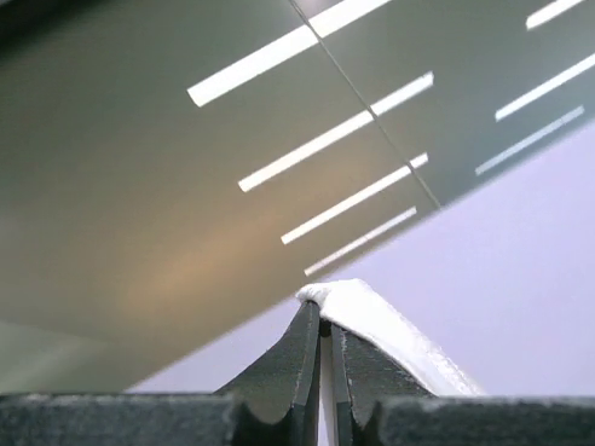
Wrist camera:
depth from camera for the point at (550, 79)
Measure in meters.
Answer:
0.853 m.
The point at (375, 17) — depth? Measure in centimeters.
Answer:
94.3 cm.
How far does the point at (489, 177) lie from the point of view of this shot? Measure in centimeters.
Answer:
81.4 cm.
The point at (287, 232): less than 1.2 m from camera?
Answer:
Yes.
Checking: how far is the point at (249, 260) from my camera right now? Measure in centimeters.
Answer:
83.1 cm.
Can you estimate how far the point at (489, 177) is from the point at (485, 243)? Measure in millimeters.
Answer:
178 mm.
